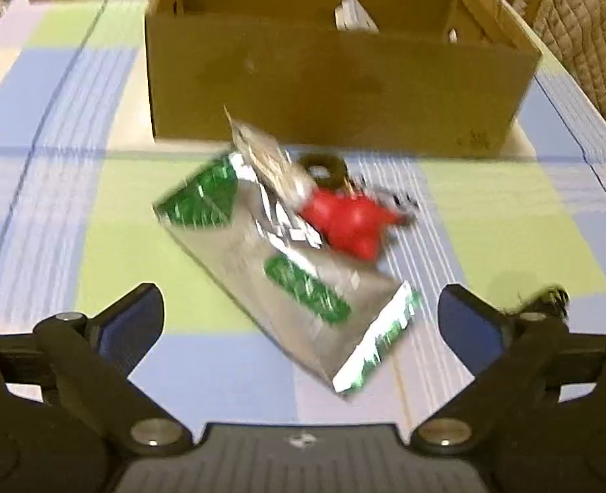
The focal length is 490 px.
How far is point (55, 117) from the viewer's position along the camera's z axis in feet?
1.358

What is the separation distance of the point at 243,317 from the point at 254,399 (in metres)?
0.059

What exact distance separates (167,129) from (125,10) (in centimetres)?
25.7

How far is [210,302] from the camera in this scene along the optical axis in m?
0.332

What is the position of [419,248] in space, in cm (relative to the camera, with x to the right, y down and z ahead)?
(9.3, 0.3, 38.6)

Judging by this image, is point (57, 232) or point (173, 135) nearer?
point (57, 232)

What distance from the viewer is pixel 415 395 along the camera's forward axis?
0.308 metres

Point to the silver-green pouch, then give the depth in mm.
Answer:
(296,275), 309 mm

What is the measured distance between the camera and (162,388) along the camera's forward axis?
0.288m

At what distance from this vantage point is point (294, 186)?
0.362 m

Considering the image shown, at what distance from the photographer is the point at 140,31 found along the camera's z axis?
0.515 m

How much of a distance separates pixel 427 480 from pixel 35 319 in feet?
1.029

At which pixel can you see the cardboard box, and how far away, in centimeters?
(335, 75), 36.7 centimeters

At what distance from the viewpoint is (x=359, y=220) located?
0.346 meters

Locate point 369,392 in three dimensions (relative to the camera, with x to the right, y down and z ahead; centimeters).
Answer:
(4.2, 9.5, 30.7)

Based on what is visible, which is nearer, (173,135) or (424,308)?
(424,308)

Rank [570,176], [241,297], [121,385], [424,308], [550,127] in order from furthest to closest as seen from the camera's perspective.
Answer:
[550,127]
[570,176]
[424,308]
[241,297]
[121,385]

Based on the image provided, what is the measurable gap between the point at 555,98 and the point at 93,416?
0.639 metres

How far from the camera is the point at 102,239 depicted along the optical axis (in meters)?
0.348
